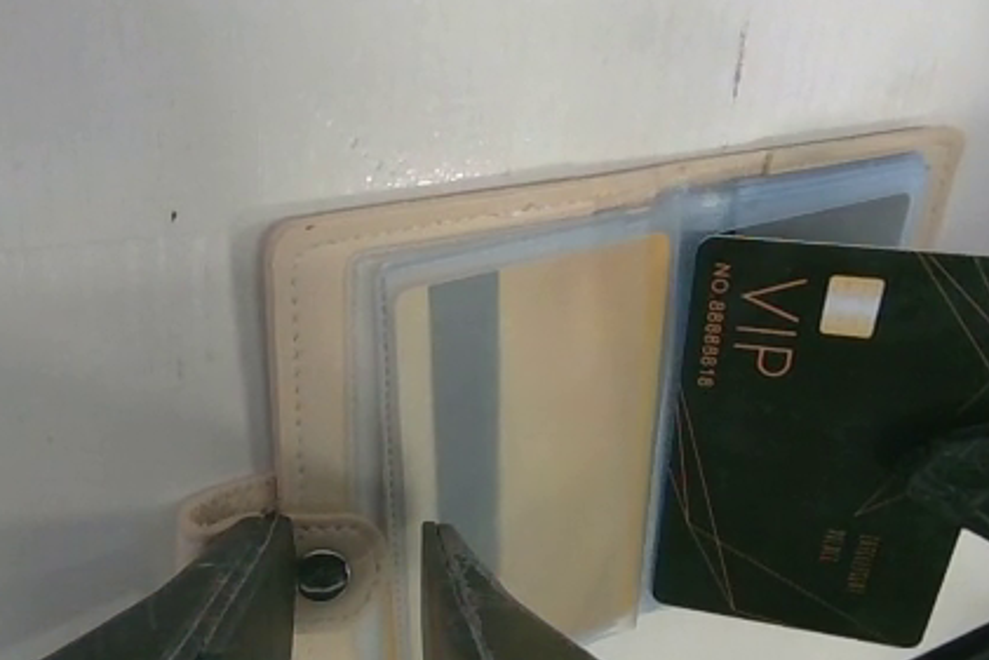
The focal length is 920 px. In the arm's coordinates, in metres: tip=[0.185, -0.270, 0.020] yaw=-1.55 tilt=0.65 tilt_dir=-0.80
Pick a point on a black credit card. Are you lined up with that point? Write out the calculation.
Black credit card: at (830, 358)
Spot straight below the gripper: (324, 504)
Error right in the image ≈ 0.094 m
Error up in the image ≈ 0.017 m
Image right, in the arm's axes = (cos(yaw), sin(yaw)) = (cos(-1.55), sin(-1.55)) = (0.021, -1.000)
Image up, in the arm's axes = (-sin(yaw), cos(yaw)) = (1.000, 0.021)
Move = error right · image right + error up · image up = 0.094 · (0.021, -1.000) + 0.017 · (1.000, 0.021) = (0.019, -0.094) m
Goal = tip + move = (0.185, -0.270) + (0.019, -0.094) = (0.204, -0.364) m
Distance to move = √(0.019² + (-0.094)²) = 0.096 m
Lined up (within 0.02 m)? 0.096 ≥ 0.02, so no
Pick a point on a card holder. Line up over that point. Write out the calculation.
Card holder: at (471, 341)
Spot straight below the gripper: (324, 504)
Error right in the image ≈ 0.029 m
Error up in the image ≈ 0.024 m
Image right, in the arm's axes = (cos(yaw), sin(yaw)) = (cos(-1.55), sin(-1.55)) = (0.021, -1.000)
Image up, in the arm's axes = (-sin(yaw), cos(yaw)) = (1.000, 0.021)
Move = error right · image right + error up · image up = 0.029 · (0.021, -1.000) + 0.024 · (1.000, 0.021) = (0.025, -0.028) m
Goal = tip + move = (0.185, -0.270) + (0.025, -0.028) = (0.210, -0.298) m
Distance to move = √(0.025² + (-0.028)²) = 0.038 m
Already lined up (within 0.02 m)? 0.038 ≥ 0.02, so no
